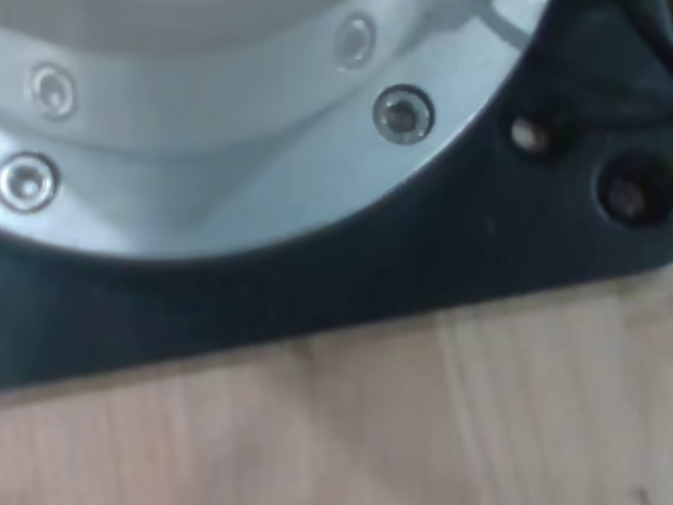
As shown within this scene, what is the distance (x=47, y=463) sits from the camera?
18.0 cm

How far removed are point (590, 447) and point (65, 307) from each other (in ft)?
0.267

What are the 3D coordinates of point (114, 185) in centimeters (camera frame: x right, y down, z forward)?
(-3.1, -0.9, 17.2)

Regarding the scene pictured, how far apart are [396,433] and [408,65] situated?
0.054m

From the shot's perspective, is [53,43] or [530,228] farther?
[530,228]

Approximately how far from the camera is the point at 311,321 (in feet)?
0.604

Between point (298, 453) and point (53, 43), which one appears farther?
point (298, 453)

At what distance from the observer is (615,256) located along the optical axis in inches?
7.52

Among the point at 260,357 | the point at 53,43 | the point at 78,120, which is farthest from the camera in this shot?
the point at 260,357

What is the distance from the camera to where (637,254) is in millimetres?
191

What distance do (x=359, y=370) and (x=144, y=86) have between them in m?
0.058

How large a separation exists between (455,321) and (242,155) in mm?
43

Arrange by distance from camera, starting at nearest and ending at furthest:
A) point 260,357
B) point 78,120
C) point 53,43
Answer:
point 53,43, point 78,120, point 260,357

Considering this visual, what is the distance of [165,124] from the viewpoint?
165 millimetres

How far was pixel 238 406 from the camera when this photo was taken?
18.4 cm

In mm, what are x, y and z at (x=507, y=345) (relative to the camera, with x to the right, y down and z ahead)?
(26, 14, 191)

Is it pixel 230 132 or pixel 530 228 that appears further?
pixel 530 228

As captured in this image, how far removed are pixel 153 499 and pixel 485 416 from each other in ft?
0.169

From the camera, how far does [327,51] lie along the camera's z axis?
16.1 centimetres

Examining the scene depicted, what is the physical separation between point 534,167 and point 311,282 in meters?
0.039

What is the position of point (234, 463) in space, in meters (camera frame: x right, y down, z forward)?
(-0.015, 0.031, 0.183)

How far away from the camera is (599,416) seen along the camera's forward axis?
0.624 feet

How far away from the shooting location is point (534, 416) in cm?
18.9
